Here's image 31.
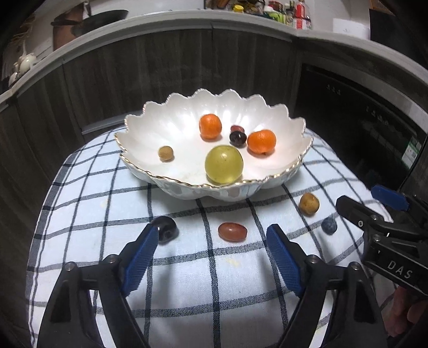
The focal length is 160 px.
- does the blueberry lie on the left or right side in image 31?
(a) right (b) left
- (a) right
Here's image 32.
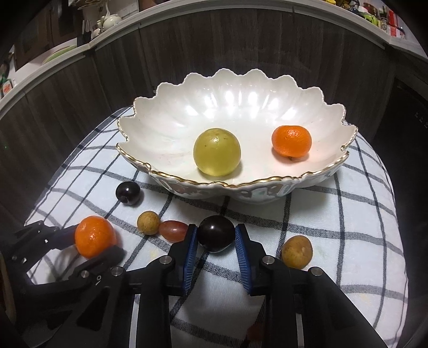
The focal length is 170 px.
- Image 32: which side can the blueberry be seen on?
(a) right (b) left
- (b) left
